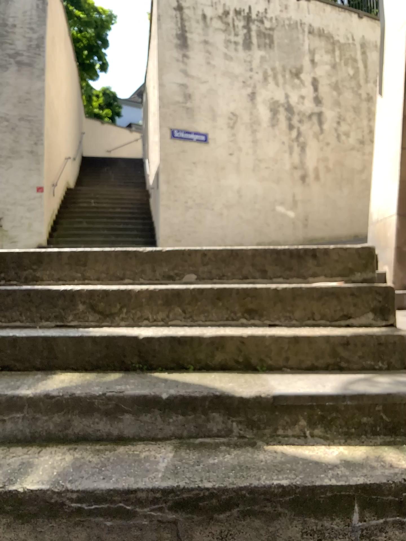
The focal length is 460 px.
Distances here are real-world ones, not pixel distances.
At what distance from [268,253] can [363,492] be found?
50.7 inches

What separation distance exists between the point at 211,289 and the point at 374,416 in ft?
2.86

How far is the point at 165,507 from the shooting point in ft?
3.92

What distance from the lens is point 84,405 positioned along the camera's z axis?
1486 millimetres

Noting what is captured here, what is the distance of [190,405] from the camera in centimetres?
149

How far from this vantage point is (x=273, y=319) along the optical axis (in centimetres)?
204

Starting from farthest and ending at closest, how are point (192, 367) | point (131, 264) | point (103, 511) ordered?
point (131, 264), point (192, 367), point (103, 511)

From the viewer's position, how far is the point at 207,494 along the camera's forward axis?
3.91ft

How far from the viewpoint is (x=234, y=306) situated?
6.74 ft

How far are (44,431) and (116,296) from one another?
0.72 meters

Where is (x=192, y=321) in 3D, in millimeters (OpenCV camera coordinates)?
(-51, 233, 2033)

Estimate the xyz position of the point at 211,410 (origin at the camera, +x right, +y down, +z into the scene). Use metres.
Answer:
(0.02, 0.46, 1.49)

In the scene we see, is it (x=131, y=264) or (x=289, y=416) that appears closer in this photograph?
(x=289, y=416)

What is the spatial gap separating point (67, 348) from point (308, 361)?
3.06 feet

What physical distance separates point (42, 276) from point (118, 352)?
0.78 meters

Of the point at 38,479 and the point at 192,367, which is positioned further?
the point at 192,367

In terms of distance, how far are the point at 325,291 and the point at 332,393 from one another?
638mm

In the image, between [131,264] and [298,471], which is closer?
[298,471]

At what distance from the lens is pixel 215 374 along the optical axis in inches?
67.5

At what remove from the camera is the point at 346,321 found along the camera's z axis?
2.02m

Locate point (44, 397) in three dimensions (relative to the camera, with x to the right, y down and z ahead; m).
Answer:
(-0.52, 0.42, 1.48)

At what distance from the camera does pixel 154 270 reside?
7.62 ft

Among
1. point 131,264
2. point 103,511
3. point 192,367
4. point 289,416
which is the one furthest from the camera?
point 131,264
